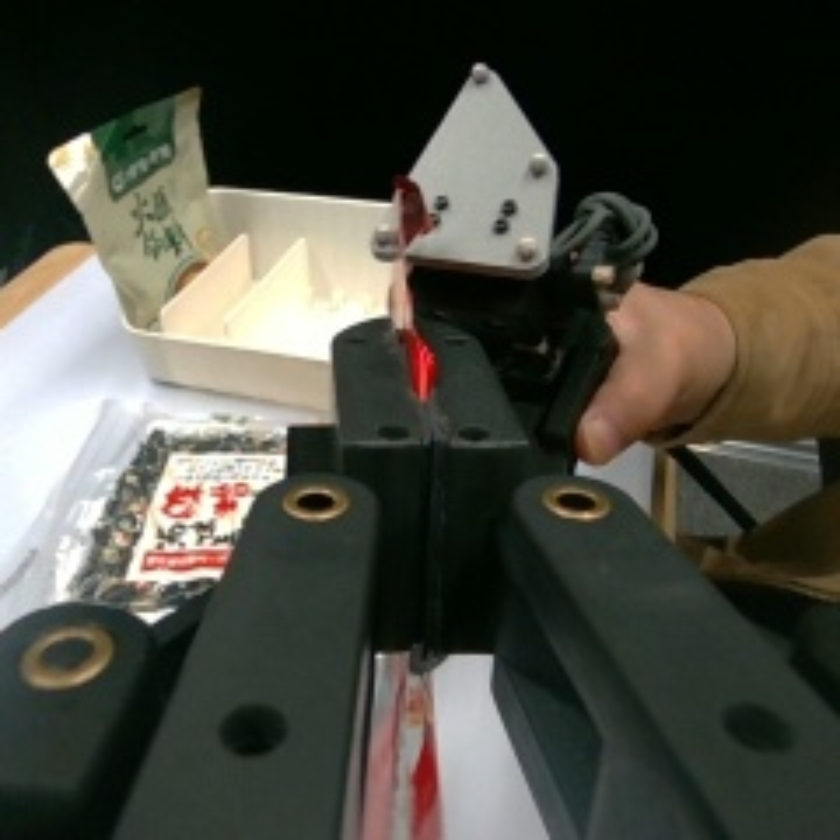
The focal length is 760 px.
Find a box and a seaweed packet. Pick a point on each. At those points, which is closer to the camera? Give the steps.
Box: at (295, 281), depth: about 57.7 cm
Seaweed packet: at (124, 166), depth: about 49.2 cm
Compare the depths: 49.2 < 57.7
Closer: seaweed packet
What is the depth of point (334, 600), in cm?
6.4
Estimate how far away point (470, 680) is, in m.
0.353
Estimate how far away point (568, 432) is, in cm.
23.7
